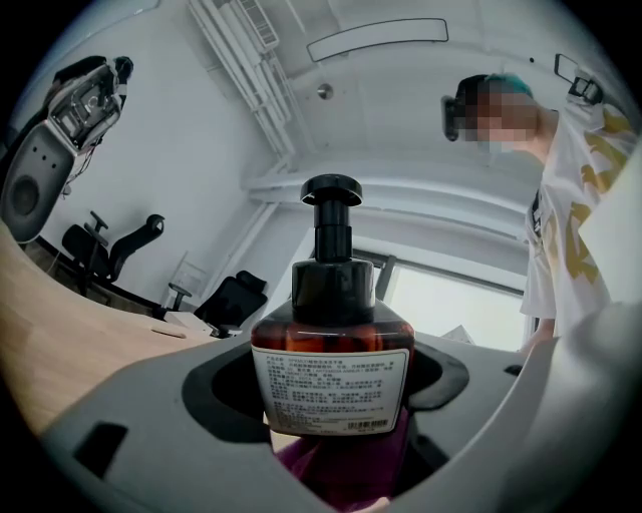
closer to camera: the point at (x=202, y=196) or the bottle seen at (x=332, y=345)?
The bottle seen at (x=332, y=345)
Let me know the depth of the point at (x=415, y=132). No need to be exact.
137 centimeters
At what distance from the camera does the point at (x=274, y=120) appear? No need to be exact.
148 centimeters
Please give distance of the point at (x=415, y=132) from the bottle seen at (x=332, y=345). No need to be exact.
230 centimeters
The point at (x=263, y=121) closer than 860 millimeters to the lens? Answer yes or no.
No
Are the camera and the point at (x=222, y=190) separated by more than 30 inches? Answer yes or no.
Yes
